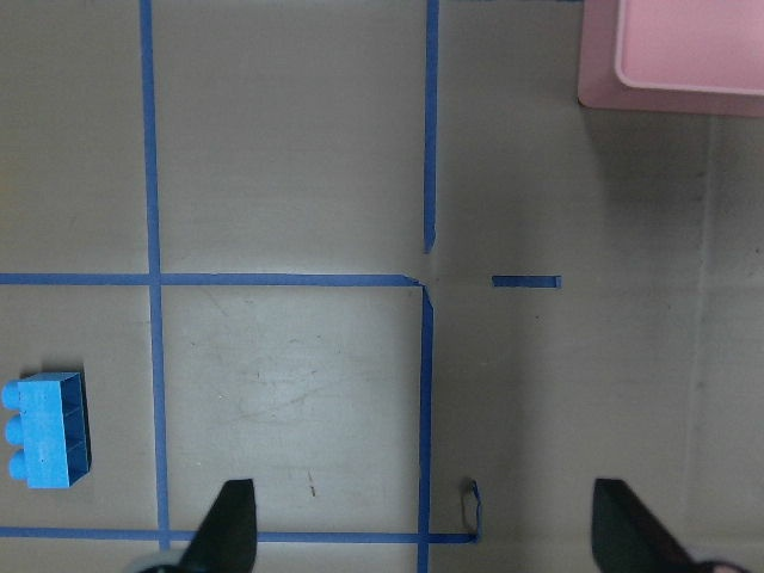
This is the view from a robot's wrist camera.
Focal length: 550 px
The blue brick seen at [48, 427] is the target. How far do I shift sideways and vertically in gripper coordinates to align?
Left by 0.300 m / down by 0.095 m.
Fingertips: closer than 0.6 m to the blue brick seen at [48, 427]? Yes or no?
Yes.
